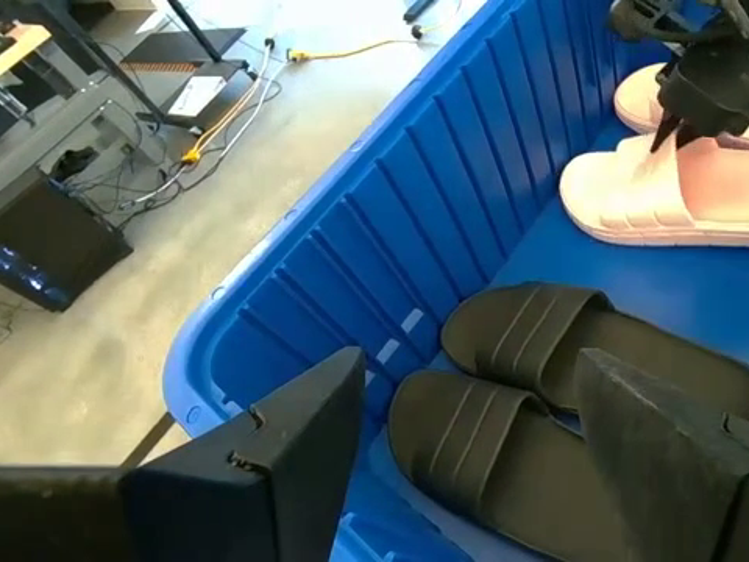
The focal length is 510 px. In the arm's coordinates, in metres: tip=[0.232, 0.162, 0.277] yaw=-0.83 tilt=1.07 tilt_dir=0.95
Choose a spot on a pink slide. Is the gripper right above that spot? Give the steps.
Pink slide: at (704, 194)
Where the gripper would land: below the image
Offset right in the image ~ 0.141 m
Offset up in the image ~ 0.261 m
Image right, in the arm's axes = (cos(yaw), sin(yaw)) = (cos(-0.83), sin(-0.83)) = (0.675, -0.738)
Image up, in the arm's axes = (-sin(yaw), cos(yaw)) = (0.738, 0.675)
Move = offset right * image right + offset up * image up = 0.141 * (0.675, -0.738) + 0.261 * (0.738, 0.675) = (0.288, 0.072) m
New position = tip + move = (0.232, 0.162) + (0.288, 0.072) = (0.520, 0.234) m
Length of the move = sqrt(0.288**2 + 0.072**2) = 0.297 m
Lined up (within 0.02 m)? 0.297 >= 0.02, so no
